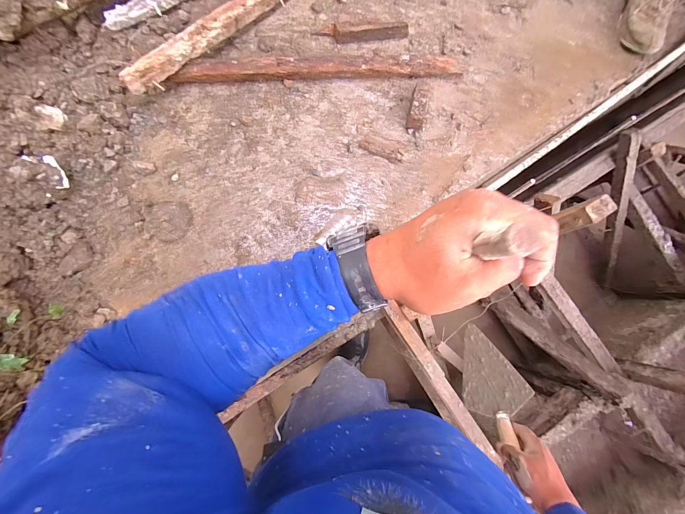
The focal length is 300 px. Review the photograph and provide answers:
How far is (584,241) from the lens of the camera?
1390 millimetres

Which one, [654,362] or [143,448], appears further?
[654,362]

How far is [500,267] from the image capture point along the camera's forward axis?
187 millimetres

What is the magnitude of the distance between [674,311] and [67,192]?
194.7 cm

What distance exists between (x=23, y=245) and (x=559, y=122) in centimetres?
148.9

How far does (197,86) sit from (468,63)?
2.652ft

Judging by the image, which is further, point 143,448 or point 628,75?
point 628,75

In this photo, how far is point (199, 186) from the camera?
844mm

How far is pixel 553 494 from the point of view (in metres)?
0.45

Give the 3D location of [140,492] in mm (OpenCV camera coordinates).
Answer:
(-95, 111, 141)

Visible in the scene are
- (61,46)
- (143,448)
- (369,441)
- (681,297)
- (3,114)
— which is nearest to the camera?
(143,448)

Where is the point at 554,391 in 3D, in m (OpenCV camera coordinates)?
(0.698, 0.442, 0.987)

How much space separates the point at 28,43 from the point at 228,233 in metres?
0.72

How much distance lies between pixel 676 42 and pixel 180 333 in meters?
1.46

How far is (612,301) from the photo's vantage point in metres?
1.30

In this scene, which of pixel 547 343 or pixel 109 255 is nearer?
pixel 109 255

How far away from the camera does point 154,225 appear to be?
2.578 ft

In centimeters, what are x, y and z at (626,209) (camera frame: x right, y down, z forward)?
(100.2, -16.6, 105.9)

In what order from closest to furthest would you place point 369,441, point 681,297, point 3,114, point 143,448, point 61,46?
1. point 143,448
2. point 369,441
3. point 3,114
4. point 61,46
5. point 681,297

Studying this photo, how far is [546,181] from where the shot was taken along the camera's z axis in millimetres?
1121

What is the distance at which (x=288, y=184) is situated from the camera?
0.85 meters

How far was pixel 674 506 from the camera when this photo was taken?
799 mm

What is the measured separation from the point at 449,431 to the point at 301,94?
891 millimetres
